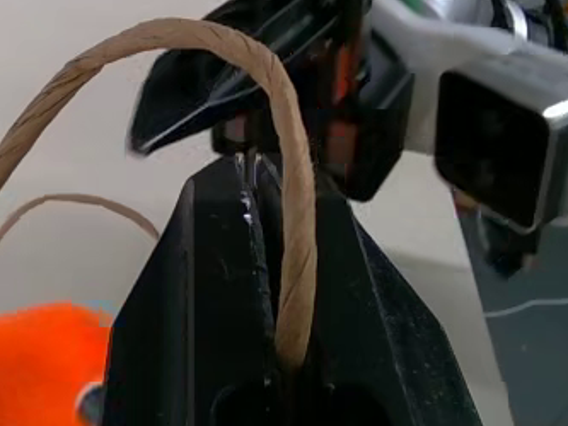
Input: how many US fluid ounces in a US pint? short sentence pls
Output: There are 16 US fluid ounces in a US pint.
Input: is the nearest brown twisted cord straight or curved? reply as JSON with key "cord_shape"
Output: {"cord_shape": "curved"}
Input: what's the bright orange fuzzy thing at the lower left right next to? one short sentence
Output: It's next to the black gripper jaw at the bottom of the view.
Input: depth from camera for the bag handle at column 149, row 34
(Unit: inches) No need to be exact.
Output: Around 3 inches
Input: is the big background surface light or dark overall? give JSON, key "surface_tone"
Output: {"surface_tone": "light"}
